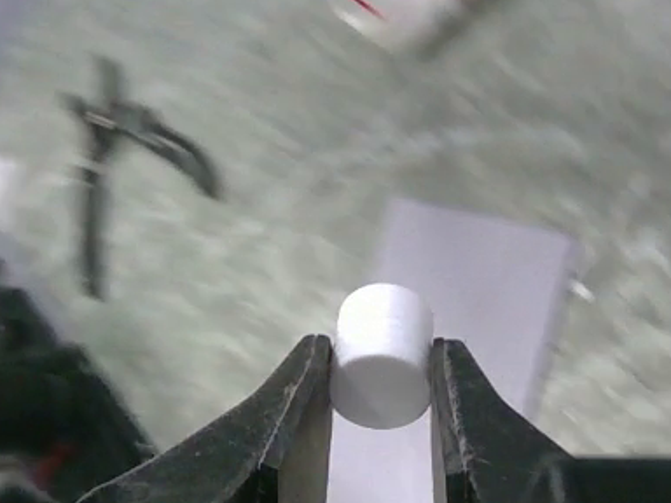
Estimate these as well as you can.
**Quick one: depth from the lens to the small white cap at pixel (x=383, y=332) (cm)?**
The z-distance from the camera to the small white cap at pixel (x=383, y=332) is 13.9 centimeters.

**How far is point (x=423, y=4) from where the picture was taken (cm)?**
The distance between the lens and point (x=423, y=4) is 40.2 centimeters.

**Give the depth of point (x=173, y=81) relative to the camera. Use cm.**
Looking through the camera, point (x=173, y=81) is about 54.5 centimeters away.

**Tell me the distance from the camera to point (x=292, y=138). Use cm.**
Along the camera's viewing axis, point (x=292, y=138) is 47.7 centimeters out.

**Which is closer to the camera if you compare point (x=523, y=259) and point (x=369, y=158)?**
Between point (x=523, y=259) and point (x=369, y=158), the one closer to the camera is point (x=523, y=259).

